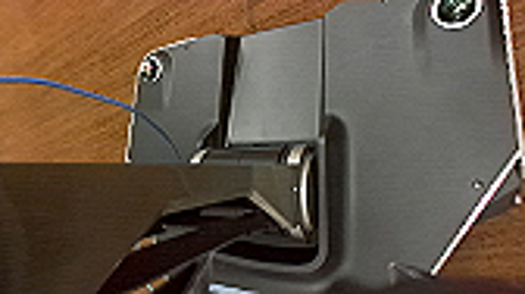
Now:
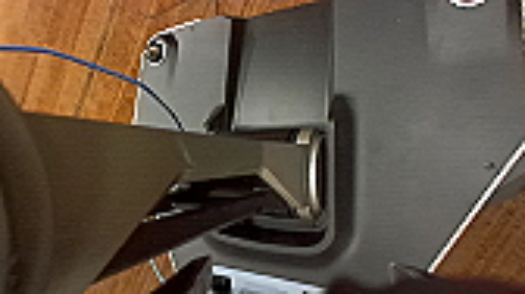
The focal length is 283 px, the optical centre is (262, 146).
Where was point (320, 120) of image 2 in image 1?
[311, 136]
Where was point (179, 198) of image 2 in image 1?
[171, 220]
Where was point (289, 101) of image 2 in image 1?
[282, 118]
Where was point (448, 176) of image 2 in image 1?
[438, 194]
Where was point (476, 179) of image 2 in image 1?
[465, 197]
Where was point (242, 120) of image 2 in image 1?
[235, 136]
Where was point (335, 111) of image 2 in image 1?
[326, 129]
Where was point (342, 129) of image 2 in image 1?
[332, 148]
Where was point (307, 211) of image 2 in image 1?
[298, 229]
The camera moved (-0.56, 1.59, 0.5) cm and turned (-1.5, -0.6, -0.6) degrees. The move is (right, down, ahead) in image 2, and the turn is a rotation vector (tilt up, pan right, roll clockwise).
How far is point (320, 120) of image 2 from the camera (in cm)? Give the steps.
Same point in image 1: (311, 136)
Lens distortion: small
With the camera's turn undone = (311, 136) rotated by (1.5, 0.6, 0.6) degrees = (314, 129)
Shift in y = 129 - 120 = 9 px, too small to triangulate
Estimated depth ≈ 43.8 cm
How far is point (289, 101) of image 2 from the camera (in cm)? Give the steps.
Same point in image 1: (282, 118)
Lens distortion: small
With the camera's turn undone = (282, 118) rotated by (1.5, 0.6, 0.6) degrees = (285, 111)
Shift in y = 111 - 101 = 10 px
Pixels from centre = 111 - 146 = -35 px
Depth = (focal length × move down - pixels from centre × move ahead) / shift = (283 × 1.59 - (-35) × 0.5) / 10 = (449.97 - (-17.5)) / 10 = 467.47 / 10 = 46.7 cm
